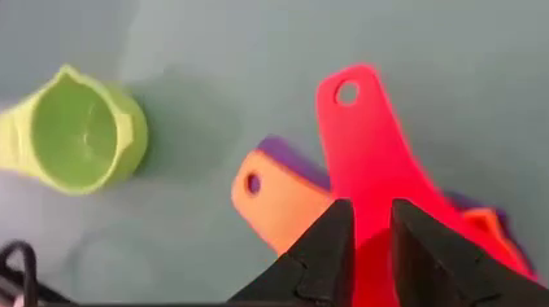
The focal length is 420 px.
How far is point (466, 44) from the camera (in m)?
0.20
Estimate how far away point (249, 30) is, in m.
0.23
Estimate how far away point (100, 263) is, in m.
0.27
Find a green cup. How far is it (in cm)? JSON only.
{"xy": [69, 136], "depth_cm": 25.0}
